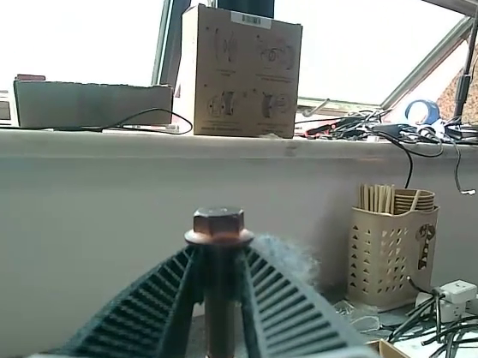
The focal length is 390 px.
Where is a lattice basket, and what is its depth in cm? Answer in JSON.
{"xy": [391, 250], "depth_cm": 60.8}
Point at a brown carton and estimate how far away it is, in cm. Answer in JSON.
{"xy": [243, 70], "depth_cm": 59.8}
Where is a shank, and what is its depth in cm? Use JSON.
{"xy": [218, 293], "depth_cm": 11.8}
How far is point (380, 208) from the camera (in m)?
0.650
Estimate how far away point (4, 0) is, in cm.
78.4
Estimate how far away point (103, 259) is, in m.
0.486
